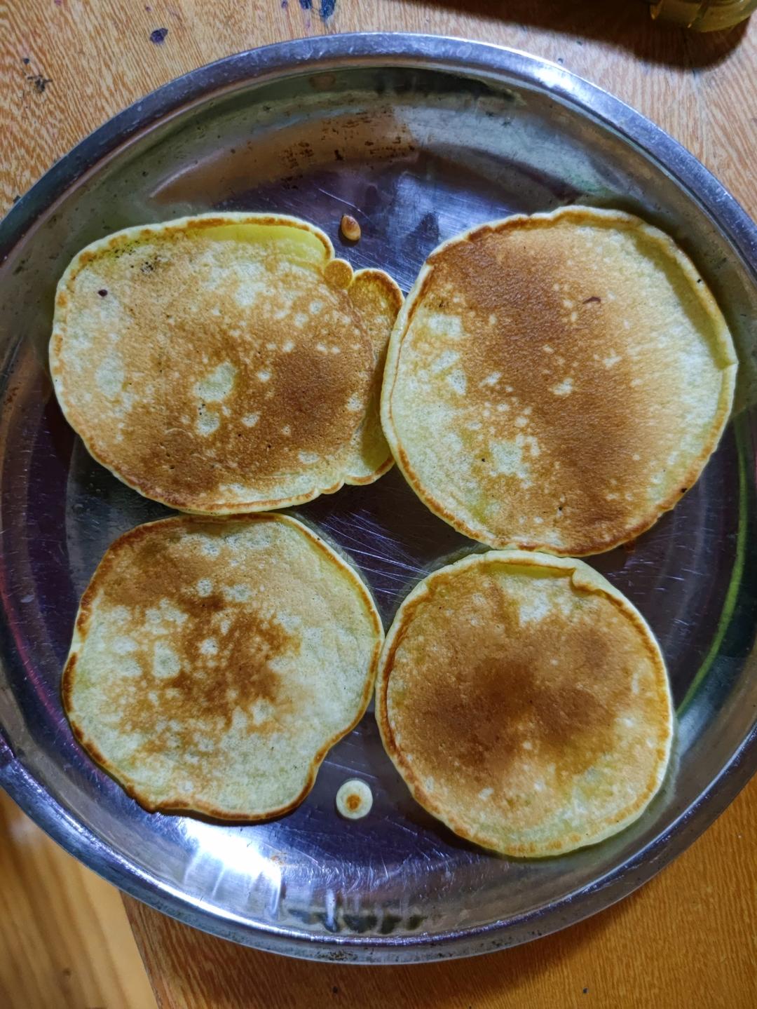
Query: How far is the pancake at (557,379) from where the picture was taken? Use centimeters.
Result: Approx. 24.7 centimeters.
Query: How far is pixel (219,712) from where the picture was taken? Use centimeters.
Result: Approx. 26.4 centimeters.
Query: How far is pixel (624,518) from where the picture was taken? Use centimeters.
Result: Approx. 25.3 centimeters.
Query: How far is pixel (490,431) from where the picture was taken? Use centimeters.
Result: Approx. 25.1 centimeters.
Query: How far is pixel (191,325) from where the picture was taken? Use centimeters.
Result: Approx. 24.8 centimeters.
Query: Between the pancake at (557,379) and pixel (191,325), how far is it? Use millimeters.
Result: Approx. 120 millimeters.
